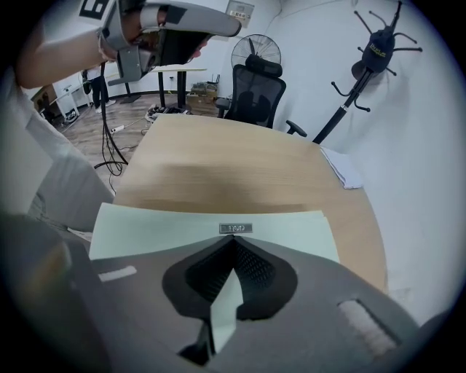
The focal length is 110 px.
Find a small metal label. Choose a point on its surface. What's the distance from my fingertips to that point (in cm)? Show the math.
Where the fingertips would meet: pixel (226, 234), depth ≈ 10.7 cm
Small metal label: pixel (236, 229), depth ≈ 11.7 cm
Forward = object depth - fingertip depth = 11.7 - 10.7 = 1.0 cm
Right of the fingertips ≈ 1.1 cm
Down from the fingertips ≈ -0.1 cm
Straight-line distance = sqrt(forward^2 + right^2 + down^2) = sqrt(1.0^2 + 1.1^2 + (-0.1)^2) = 1.5 cm
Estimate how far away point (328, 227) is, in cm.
14.0
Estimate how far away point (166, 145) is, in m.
0.224
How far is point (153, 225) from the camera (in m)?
0.100
